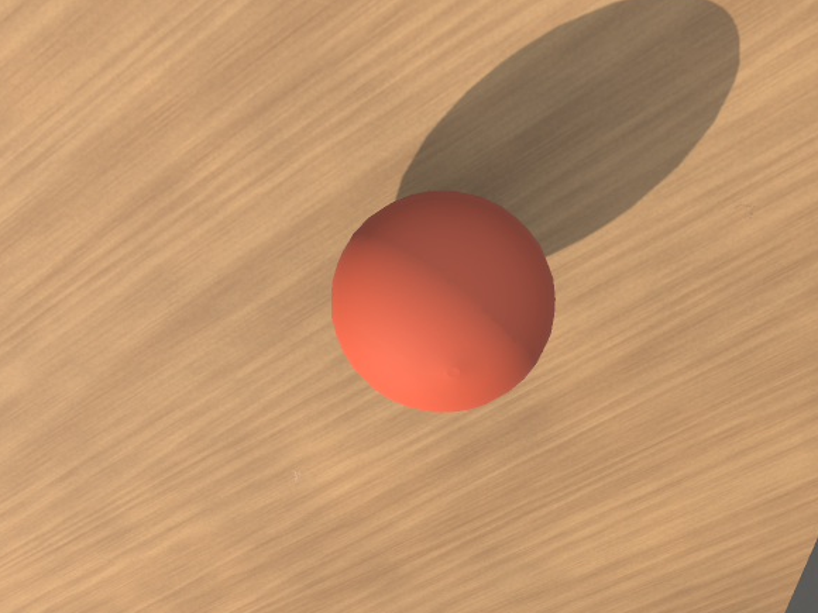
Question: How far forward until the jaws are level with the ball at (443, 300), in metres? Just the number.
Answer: 0.05

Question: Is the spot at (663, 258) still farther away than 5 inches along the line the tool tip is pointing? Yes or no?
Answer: No

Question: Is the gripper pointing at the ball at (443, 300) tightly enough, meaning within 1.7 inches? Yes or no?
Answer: Yes

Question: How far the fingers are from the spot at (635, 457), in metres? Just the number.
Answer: 0.14

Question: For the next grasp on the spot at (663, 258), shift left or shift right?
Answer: right

